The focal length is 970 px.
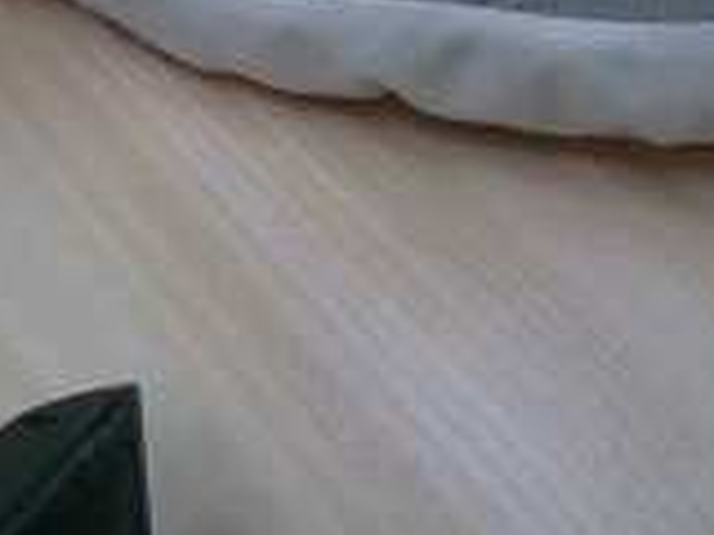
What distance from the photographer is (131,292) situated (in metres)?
0.125

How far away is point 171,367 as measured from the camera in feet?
0.389

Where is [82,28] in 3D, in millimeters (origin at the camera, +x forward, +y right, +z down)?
(153, -41, -35)

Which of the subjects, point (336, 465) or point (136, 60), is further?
point (136, 60)

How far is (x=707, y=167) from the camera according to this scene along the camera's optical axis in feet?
0.430

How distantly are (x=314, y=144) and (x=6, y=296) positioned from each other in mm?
45

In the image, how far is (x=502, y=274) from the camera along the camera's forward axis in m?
0.123

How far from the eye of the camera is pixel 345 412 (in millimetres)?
113

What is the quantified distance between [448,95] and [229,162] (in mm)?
31

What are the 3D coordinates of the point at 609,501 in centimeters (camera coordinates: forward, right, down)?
(10.5, 2.8, 2.6)

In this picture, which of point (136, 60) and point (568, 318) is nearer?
point (568, 318)

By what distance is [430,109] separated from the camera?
132 millimetres

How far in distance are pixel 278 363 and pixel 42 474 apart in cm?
5.1

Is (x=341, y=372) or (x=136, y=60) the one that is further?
(x=136, y=60)

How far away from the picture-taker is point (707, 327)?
117 mm

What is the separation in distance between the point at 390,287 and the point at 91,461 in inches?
2.22

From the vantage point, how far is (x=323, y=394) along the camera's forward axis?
0.377ft

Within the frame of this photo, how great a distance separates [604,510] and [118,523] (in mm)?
53

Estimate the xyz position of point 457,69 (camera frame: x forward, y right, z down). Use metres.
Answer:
(0.125, 0.013, -0.025)

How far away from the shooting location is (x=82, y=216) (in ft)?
0.435

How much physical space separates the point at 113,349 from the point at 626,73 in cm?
7.0
